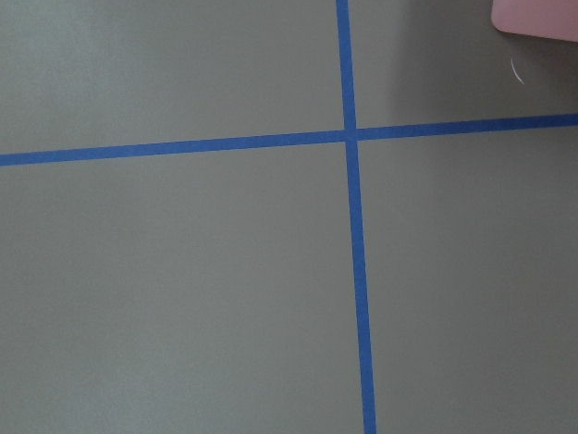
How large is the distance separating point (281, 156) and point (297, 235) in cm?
6.6

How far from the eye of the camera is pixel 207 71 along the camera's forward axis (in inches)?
14.14

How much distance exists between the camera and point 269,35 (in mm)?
357

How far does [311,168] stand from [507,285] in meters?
0.18

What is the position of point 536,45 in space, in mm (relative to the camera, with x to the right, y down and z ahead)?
(199, -138, 346)

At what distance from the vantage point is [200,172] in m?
0.36

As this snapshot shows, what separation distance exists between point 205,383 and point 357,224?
0.590 ft

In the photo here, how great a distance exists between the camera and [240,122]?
35.7 cm

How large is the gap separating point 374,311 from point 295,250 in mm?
80

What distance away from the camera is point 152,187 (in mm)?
359

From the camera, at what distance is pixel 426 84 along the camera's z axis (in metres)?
0.35

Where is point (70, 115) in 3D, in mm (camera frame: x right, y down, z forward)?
(-184, -86, 364)

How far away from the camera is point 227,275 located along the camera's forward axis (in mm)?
354

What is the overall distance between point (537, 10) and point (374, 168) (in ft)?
0.54

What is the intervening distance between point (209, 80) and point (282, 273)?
0.17 m

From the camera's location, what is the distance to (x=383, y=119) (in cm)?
35.1

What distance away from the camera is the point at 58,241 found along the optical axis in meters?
0.36

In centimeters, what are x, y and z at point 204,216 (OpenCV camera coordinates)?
(-7.0, -0.1, 35.6)
